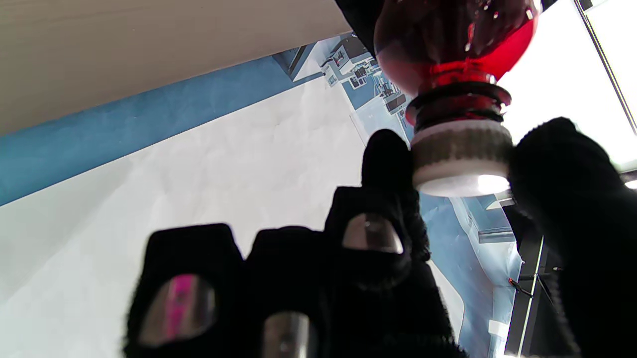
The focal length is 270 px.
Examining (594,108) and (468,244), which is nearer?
(468,244)

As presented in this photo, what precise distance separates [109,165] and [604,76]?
2.838 metres

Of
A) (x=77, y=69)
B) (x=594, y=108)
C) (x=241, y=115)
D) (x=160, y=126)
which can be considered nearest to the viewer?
(x=77, y=69)

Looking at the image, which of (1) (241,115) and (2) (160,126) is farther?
(1) (241,115)

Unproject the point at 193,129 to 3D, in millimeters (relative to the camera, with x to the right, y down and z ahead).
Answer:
(-265, -96, 548)

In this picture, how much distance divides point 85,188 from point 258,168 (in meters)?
0.298

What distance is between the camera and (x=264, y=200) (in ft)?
1.983

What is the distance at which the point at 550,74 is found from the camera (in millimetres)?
2034

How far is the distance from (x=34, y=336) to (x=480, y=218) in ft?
4.523

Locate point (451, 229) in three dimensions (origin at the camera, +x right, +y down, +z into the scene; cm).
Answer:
(48.5, 20.3, 103.9)

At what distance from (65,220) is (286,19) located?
50.3 centimetres

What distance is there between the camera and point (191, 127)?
54.6 centimetres

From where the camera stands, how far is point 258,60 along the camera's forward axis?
0.657 meters

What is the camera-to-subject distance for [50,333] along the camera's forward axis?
0.378 meters

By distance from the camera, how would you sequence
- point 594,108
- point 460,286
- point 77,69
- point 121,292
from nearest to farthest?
1. point 77,69
2. point 121,292
3. point 460,286
4. point 594,108

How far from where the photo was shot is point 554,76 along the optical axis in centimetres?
203.3

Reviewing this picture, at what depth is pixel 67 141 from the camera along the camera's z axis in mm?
425

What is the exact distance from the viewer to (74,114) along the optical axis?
0.420 meters

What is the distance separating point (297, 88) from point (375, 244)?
2.310 feet

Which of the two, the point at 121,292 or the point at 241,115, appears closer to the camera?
the point at 121,292

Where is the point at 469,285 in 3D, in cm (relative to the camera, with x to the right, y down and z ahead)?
(54.2, 41.1, 101.9)

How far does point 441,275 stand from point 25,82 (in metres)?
1.068

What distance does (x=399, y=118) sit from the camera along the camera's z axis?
3.154 feet
